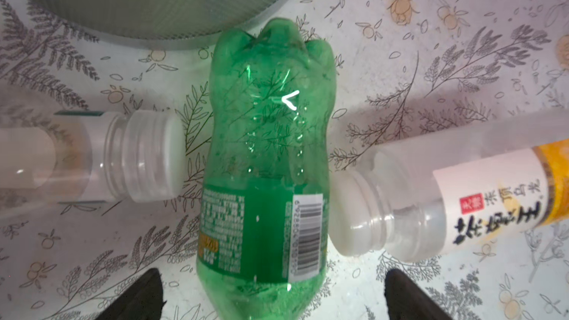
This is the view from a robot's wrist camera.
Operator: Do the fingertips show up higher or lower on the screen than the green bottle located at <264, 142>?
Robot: The fingertips are lower in the image.
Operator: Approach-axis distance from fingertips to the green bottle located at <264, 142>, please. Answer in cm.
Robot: The green bottle located at <264, 142>: 3.0 cm.
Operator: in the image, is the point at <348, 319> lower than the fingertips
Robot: Yes.
